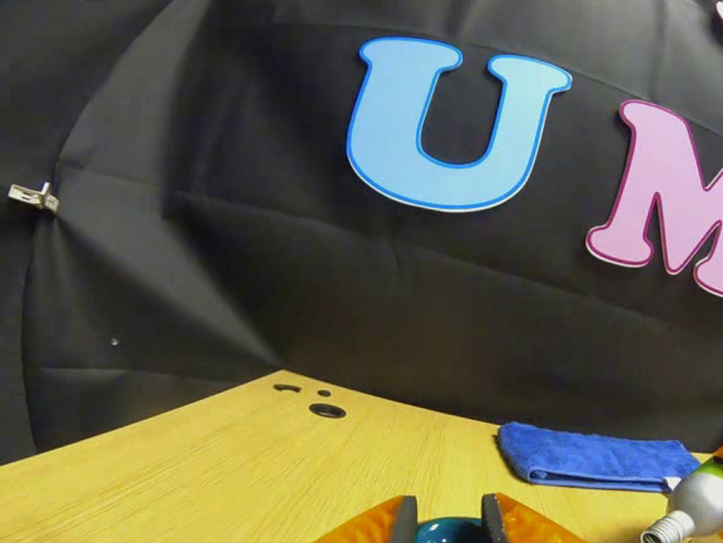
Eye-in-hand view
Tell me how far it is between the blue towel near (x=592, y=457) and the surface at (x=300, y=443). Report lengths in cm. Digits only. 37.3
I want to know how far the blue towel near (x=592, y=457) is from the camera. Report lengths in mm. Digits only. 403
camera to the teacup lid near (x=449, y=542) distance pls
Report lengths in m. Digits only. 0.101
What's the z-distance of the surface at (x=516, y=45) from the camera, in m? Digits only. 0.533
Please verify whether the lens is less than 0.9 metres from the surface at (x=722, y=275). Yes
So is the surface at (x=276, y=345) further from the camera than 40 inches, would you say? No
